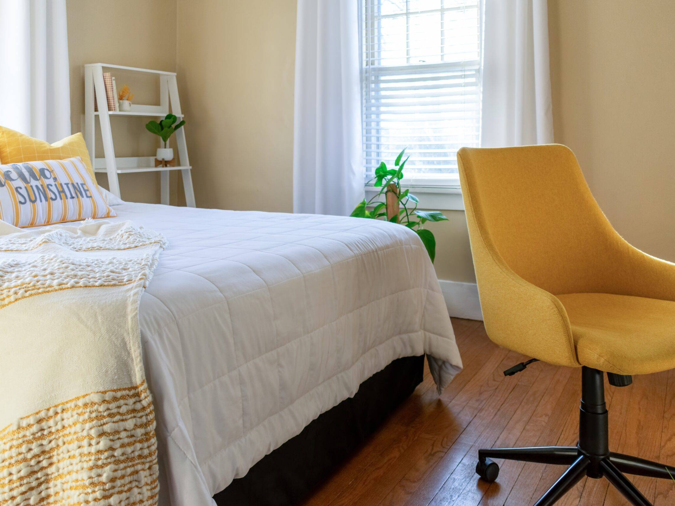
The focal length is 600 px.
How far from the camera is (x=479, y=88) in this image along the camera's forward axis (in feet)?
10.7

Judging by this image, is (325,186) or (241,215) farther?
(325,186)

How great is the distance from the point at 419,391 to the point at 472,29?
1990 mm

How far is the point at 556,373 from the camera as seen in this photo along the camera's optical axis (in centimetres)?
256

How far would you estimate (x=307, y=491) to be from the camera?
165 cm

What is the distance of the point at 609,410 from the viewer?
2.18 meters

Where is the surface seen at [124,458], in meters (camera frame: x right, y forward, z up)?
(-0.36, 1.00, -0.34)

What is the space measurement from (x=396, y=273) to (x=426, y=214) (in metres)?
1.11

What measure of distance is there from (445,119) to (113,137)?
204cm

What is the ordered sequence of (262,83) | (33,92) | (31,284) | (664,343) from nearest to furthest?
(31,284)
(664,343)
(33,92)
(262,83)

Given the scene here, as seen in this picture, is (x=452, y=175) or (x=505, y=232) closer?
(x=505, y=232)

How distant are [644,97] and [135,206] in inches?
96.0

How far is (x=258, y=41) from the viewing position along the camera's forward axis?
3881 mm

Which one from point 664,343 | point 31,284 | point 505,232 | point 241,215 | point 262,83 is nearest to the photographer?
point 31,284

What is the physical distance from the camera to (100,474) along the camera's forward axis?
3.21 feet

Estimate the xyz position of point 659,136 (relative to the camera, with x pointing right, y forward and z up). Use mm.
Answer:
(1506, 2843, 547)

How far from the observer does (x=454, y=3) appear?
129 inches

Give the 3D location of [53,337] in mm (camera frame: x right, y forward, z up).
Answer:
(-496, 1049, -147)

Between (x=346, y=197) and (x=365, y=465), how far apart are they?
1951mm

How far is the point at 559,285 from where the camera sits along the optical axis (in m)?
1.93

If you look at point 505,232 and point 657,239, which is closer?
point 505,232

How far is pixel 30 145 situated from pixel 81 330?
1.72 meters

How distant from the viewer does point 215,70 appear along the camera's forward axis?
405cm
